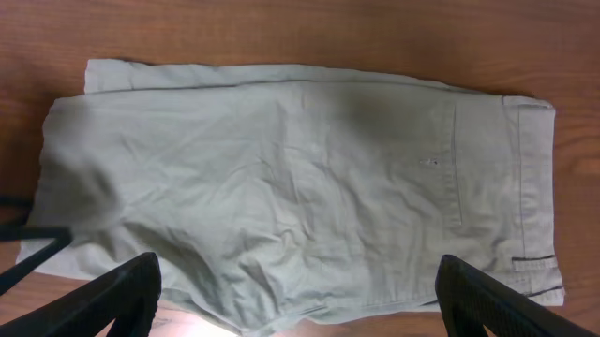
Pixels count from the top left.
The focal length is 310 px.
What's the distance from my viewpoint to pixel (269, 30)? About 37.7 centimetres
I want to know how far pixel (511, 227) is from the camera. About 33.7 centimetres
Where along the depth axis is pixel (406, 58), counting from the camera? About 37.1 centimetres
